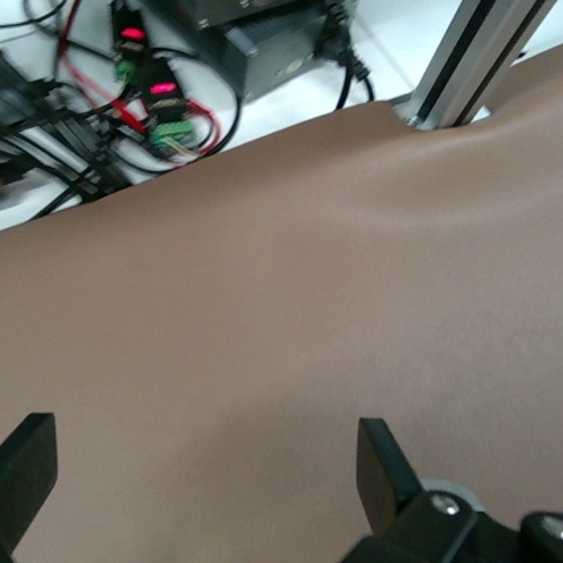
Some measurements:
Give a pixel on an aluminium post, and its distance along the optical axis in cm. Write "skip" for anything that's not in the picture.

<500, 21>, 32 centimetres

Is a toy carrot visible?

No

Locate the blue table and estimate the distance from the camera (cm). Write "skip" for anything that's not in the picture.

skip

